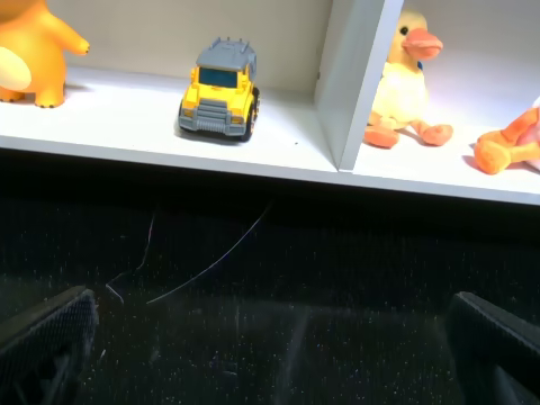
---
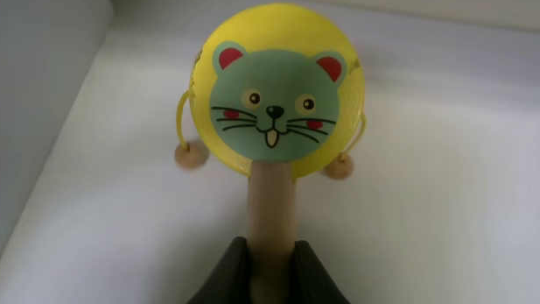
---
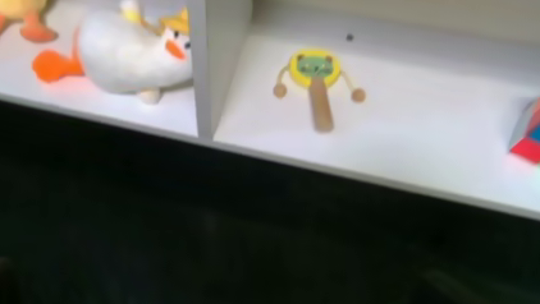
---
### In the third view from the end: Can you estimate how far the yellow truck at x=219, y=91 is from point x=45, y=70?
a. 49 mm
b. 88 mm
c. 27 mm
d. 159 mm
d

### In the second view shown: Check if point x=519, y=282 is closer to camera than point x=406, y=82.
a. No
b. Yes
b

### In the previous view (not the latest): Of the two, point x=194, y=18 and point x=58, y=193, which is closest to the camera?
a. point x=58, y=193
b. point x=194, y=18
a

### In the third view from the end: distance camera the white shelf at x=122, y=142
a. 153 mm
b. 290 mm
b

